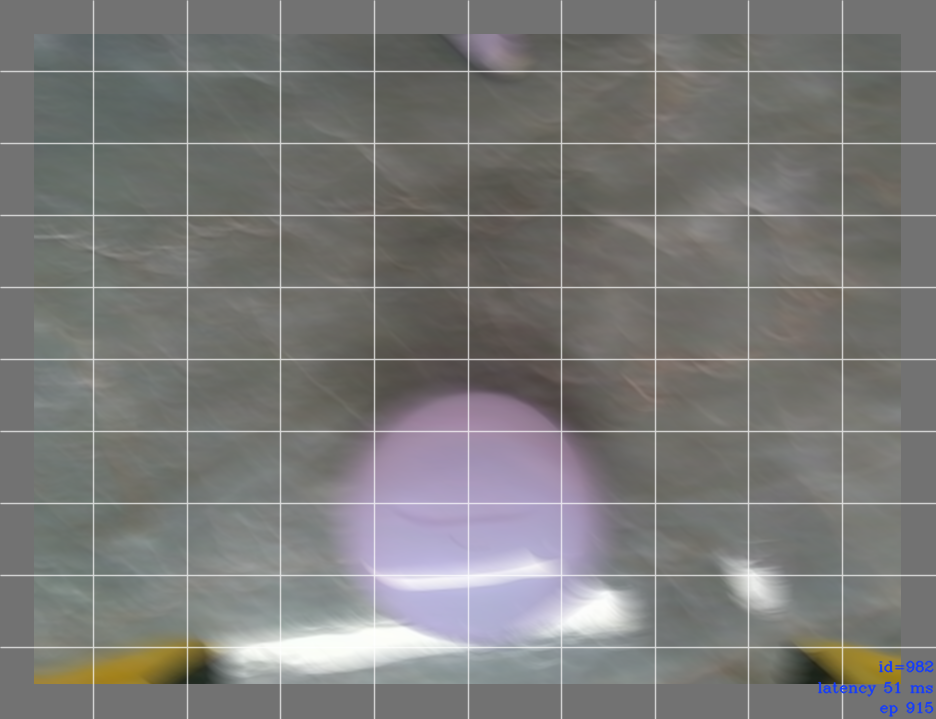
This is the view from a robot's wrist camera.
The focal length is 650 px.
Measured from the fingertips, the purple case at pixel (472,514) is 2.8 cm away.
